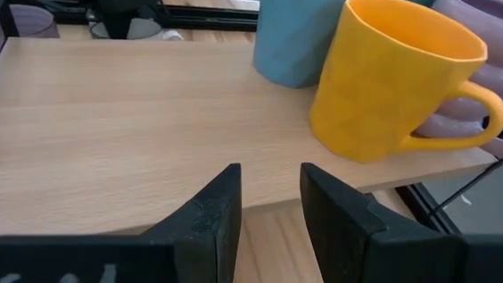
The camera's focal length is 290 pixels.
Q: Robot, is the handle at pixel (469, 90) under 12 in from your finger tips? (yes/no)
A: yes
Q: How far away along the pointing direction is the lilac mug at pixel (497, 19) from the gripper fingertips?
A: Roughly 4.3 in.
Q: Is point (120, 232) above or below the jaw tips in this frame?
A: In the frame, point (120, 232) is below the jaw tips.
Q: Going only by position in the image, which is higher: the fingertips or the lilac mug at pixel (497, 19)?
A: In the image, the lilac mug at pixel (497, 19) appears higher than the fingertips.
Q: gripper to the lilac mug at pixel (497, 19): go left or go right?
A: Pretty sure it's right.
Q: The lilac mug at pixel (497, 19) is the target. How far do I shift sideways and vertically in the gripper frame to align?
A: Shift 6.2 in to the right and 2.1 in up.
